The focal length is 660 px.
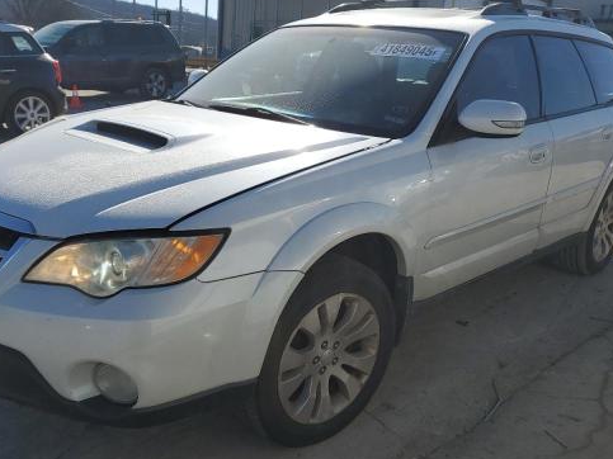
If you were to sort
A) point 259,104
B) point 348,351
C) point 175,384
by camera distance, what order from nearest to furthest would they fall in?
point 175,384, point 348,351, point 259,104

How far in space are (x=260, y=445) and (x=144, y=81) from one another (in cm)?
1266

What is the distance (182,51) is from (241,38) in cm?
1932

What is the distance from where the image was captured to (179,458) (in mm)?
2586

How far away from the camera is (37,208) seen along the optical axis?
7.33ft

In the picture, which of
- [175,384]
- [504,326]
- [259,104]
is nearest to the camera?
[175,384]

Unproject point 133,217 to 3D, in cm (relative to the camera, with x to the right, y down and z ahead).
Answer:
(-56, -4, 215)

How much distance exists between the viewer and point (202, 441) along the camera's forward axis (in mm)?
2694

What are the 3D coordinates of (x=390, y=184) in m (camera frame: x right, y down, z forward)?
(0.34, -0.19, 2.76)

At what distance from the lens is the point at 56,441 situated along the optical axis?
2635 mm

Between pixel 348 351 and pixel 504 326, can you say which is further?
pixel 504 326

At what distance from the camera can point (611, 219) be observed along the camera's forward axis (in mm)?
5054

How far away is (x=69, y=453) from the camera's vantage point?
2.57 metres

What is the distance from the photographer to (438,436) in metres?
2.86

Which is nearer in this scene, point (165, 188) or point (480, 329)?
point (165, 188)

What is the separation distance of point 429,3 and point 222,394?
347 cm

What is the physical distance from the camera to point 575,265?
16.0 ft

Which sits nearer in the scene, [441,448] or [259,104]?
[441,448]

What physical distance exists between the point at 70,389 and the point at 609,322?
3.36 m

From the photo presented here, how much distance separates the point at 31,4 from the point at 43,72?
55069 mm

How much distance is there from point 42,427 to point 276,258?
1.31 meters

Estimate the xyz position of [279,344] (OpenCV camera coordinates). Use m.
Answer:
(-0.10, 0.41, 2.37)

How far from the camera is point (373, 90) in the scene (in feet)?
10.6
